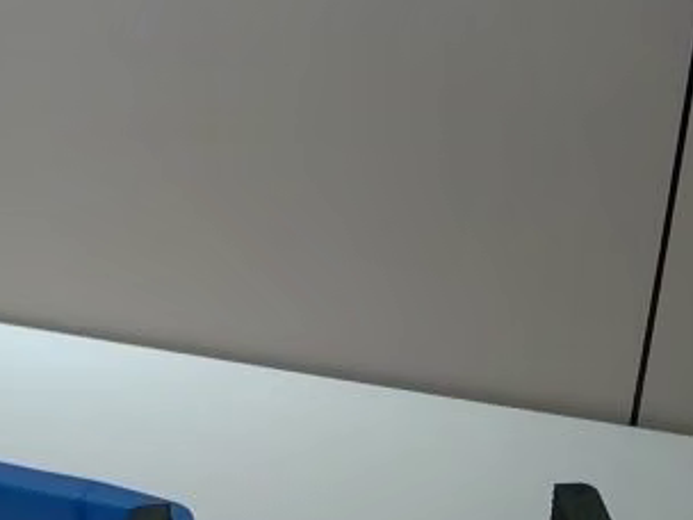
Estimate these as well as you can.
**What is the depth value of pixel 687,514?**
49 centimetres.

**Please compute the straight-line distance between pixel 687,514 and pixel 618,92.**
24 centimetres.

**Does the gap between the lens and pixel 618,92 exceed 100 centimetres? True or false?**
False.

